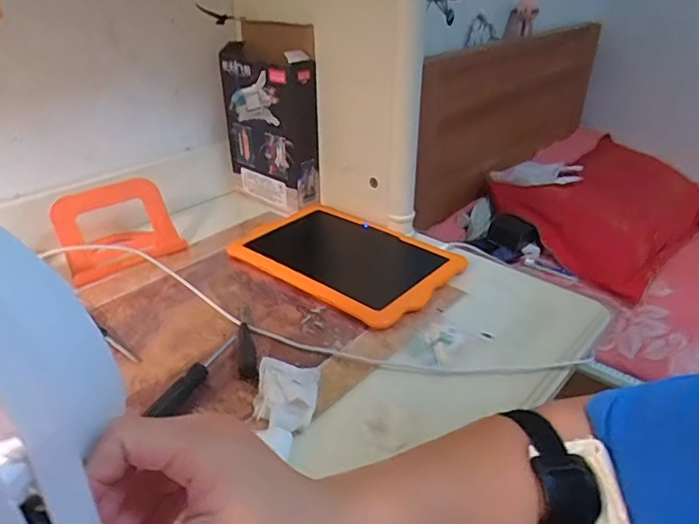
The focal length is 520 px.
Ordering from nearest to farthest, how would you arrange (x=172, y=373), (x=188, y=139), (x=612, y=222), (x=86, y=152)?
(x=172, y=373) → (x=86, y=152) → (x=188, y=139) → (x=612, y=222)

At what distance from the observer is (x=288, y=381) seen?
0.454m

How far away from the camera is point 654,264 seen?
4.433 ft

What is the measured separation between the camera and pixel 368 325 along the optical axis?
550 mm

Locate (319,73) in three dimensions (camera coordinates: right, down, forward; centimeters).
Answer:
(-4.1, -25.6, 70.7)

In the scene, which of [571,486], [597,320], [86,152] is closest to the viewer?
[571,486]

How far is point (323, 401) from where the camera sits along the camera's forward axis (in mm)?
451

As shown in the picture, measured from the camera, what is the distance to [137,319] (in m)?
0.563

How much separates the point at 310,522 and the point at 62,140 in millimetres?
615

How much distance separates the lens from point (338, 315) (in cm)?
56.6

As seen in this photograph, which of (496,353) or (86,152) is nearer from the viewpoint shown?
(496,353)

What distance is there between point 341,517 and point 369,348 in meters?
0.279

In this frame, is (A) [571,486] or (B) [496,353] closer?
(A) [571,486]

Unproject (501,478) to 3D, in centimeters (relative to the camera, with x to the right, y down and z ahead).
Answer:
(8.5, 12.1, 29.1)

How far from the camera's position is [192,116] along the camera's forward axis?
0.791m

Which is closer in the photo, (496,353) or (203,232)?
(496,353)

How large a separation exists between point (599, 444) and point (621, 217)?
127.0cm

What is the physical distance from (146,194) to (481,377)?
47.2 cm

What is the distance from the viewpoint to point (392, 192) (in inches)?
28.40

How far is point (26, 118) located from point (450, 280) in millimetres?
546

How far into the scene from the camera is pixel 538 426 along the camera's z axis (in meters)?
0.322

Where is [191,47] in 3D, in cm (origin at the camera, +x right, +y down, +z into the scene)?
(-22.9, -31.1, 75.2)

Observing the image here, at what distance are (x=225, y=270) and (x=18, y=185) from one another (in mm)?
273
